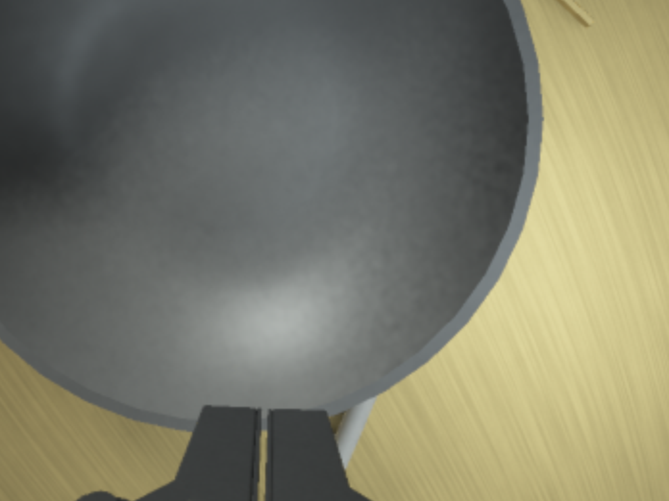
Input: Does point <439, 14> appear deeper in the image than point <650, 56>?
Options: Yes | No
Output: No
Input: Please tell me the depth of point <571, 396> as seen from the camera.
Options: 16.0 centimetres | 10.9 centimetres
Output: 16.0 centimetres
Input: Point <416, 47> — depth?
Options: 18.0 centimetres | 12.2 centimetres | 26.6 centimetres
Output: 12.2 centimetres
